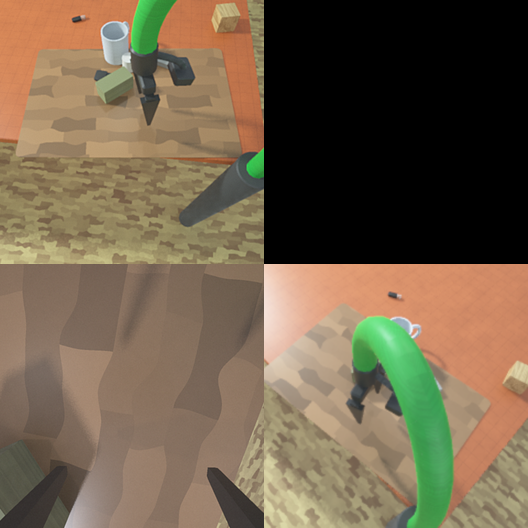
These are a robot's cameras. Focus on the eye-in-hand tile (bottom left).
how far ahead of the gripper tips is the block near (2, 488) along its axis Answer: 1.2 cm.
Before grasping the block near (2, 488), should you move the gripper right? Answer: No.
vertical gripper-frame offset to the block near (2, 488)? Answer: Down by 2.4 cm.
